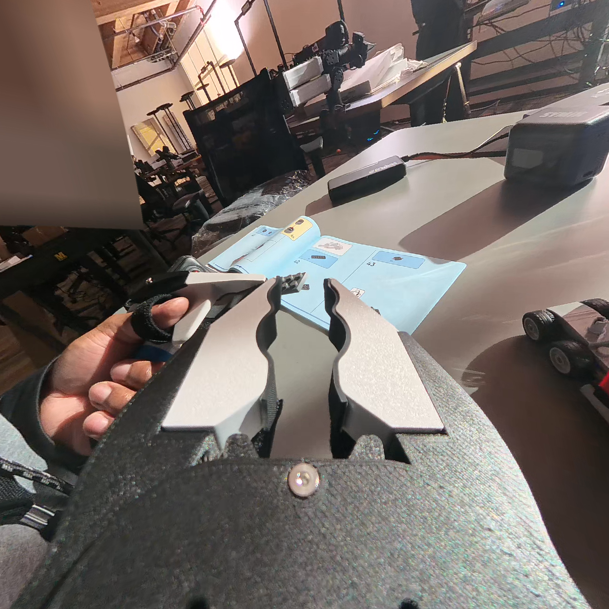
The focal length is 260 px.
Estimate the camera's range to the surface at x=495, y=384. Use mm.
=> 157 millimetres, roughly.
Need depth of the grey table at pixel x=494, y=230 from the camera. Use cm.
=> The camera is 25.4 centimetres from the grey table at pixel x=494, y=230.
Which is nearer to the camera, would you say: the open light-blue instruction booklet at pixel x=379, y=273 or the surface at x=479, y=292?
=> The surface at x=479, y=292 sits closer.
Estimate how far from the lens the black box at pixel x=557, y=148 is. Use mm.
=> It's 243 millimetres away.
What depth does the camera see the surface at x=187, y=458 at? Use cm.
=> Looks like 5.7 centimetres.
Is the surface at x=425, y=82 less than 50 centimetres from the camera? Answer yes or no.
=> No
